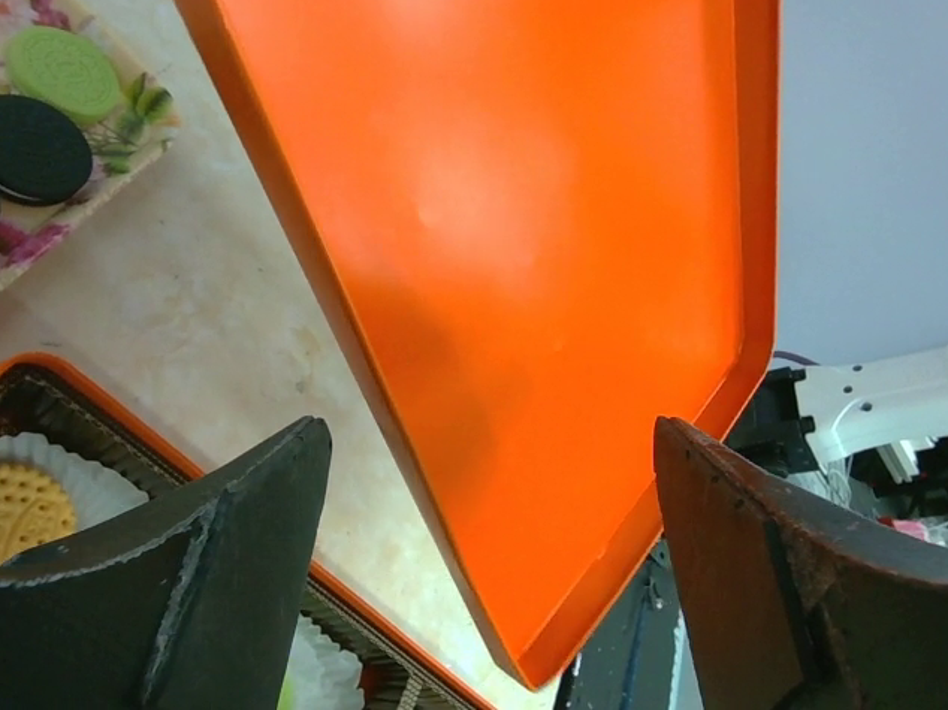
Give me the side offset to the green cookie near (62, 73), measured from the fingertips. In m, please. Return JSON. Positive means left. Answer: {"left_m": 0.195}
How far are the tips of the gripper jaws from the lid (m)? Return JSON. Answer: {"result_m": 0.082}
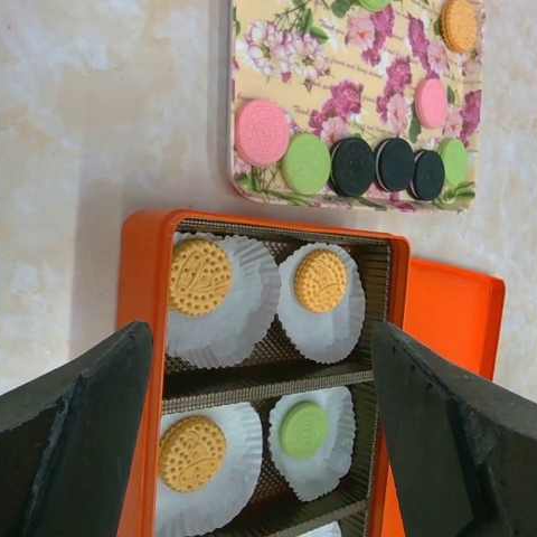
Give me the side offset to the black cookie near (351, 153), measured from the fingertips. In m, please. Return JSON. Positive means left. Answer: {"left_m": -0.071}
How far are the tips of the gripper jaws from the floral board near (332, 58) (m)? Return JSON. Answer: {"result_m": 0.291}
